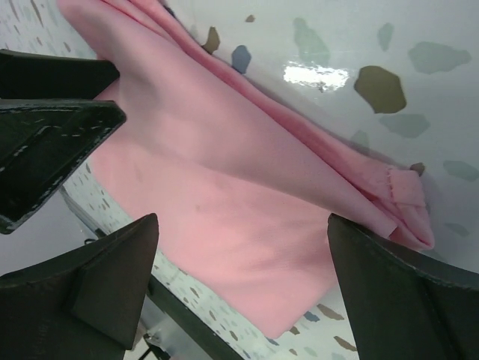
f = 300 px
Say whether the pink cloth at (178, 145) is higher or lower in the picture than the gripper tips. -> Higher.
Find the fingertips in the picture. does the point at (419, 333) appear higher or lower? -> Lower.
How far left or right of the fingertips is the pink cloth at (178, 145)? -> Left 0.041 m.
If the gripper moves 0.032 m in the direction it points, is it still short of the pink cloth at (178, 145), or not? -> Yes.
